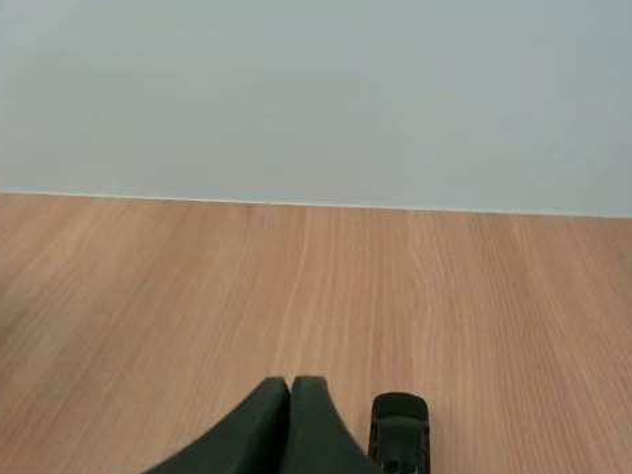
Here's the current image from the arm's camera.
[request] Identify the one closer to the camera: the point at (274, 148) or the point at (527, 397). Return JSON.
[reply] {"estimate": "point at (527, 397)"}
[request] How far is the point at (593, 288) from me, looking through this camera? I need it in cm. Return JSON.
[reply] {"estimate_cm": 33.9}
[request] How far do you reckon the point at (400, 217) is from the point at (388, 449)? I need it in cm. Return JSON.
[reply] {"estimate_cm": 23.2}
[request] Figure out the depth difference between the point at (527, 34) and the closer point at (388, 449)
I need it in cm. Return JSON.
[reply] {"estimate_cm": 12.9}
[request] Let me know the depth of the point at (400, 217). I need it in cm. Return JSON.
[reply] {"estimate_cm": 42.2}
